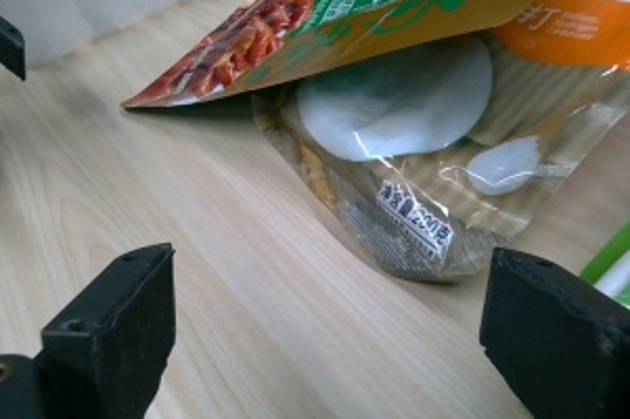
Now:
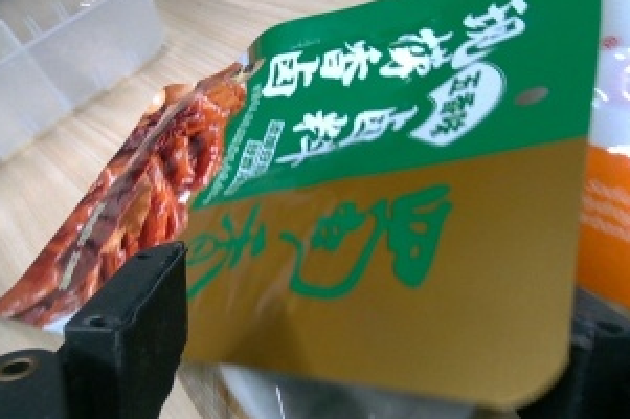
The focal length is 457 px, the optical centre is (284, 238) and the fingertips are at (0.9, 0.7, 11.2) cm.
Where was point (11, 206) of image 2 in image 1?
[127, 54]
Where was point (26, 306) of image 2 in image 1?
[147, 102]
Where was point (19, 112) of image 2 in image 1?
out of view
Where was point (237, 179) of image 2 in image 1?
[322, 22]
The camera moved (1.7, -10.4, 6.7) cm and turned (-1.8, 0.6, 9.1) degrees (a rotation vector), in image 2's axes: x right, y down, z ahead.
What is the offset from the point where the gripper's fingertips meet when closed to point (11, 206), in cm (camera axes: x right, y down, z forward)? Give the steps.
Same point in image 1: (127, 54)
Lens distortion: small
With the camera's turn undone = (127, 54) rotated by (1.8, -0.6, -9.1) degrees = (91, 65)
Parallax in y = 65 − 206 = -141 px
Pixels from centre = 65 − 238 = -173 px
Depth = (focal length × move down − pixels from centre × move ahead) / parallax = (457 × (-10.4) − (-173) × 6.7) / (-141) = (-4752.8 − (-1159.1)) / (-141) = -3593.7 / (-141) = 25.5 cm
Right of the camera ≈ -15.4 cm
Down from the camera ≈ -1.8 cm
Offset = (right, down, depth) − fingertips = (-15.4, -1.8, 25.5) − (0.9, 0.7, 11.2) = (-16.3, -2.5, 14.3) cm
Would closing now pinch that exact spot? no
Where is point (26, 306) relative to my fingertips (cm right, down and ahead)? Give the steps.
Same point in image 1: (147, 102)
Lens distortion: small
With the camera's turn undone = (147, 102) rotated by (1.8, -0.6, -9.1) degrees = (119, 110)
Parallax in y = 110 − 306 = -196 px
Pixels from centre = 110 − 238 = -128 px
Depth = (focal length × move down − pixels from centre × move ahead) / parallax = (457 × (-10.4) − (-128) × 6.7) / (-196) = (-4752.8 − (-857.6)) / (-196) = -3895.2 / (-196) = 19.9 cm
Right of the camera = (x − centre x) × depth / focal length = (26 − 284) × 19.9 / 457 = -11.2 cm
Down from the camera = (y − centre y) × depth / focal length = (306 − 238) × 19.9 / 457 = 3.0 cm
Offset = (right, down, depth) − fingertips = (-11.2, 3.0, 19.9) − (0.9, 0.7, 11.2) = (-12.1, 2.3, 8.7) cm
Would closing now pinch that exact spot? no
